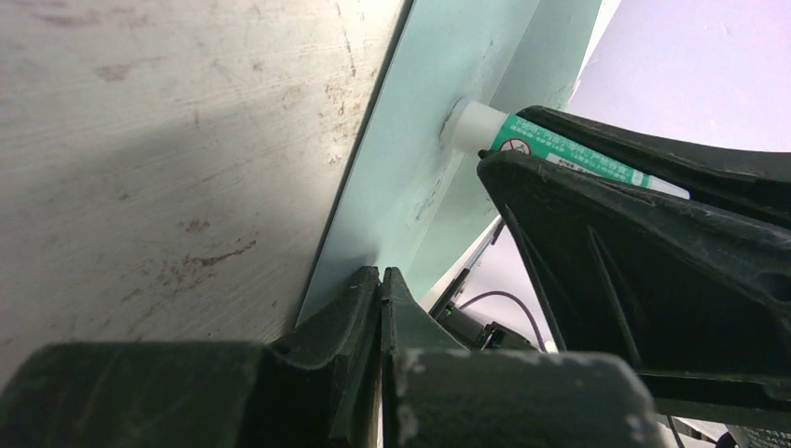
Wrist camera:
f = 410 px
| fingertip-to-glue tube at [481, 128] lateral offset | 3.4 centimetres right. |
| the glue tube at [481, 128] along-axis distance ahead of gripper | 2.8 centimetres. |
